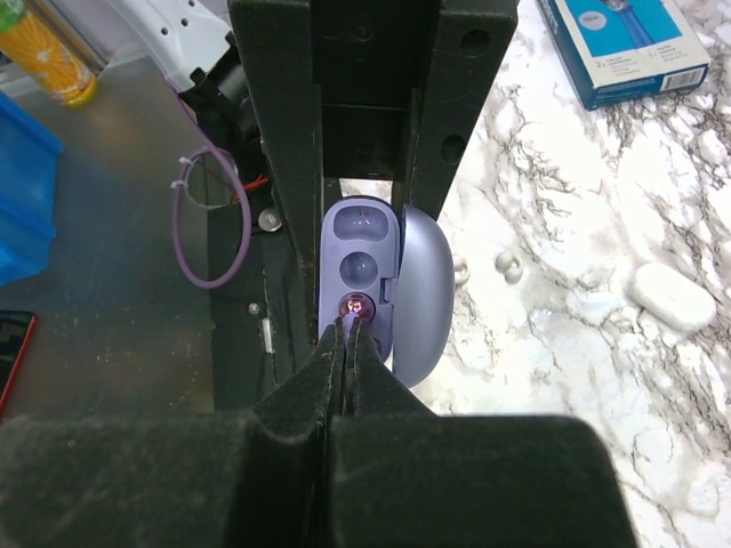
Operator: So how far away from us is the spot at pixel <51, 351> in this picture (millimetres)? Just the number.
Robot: 485
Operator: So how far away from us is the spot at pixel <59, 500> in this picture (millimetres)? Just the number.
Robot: 31
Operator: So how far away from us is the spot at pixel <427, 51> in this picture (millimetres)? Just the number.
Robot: 127
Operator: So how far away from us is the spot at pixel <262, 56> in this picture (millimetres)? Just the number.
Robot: 122
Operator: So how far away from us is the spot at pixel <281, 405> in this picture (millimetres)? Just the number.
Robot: 82
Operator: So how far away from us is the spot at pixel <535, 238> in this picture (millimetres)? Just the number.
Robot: 430
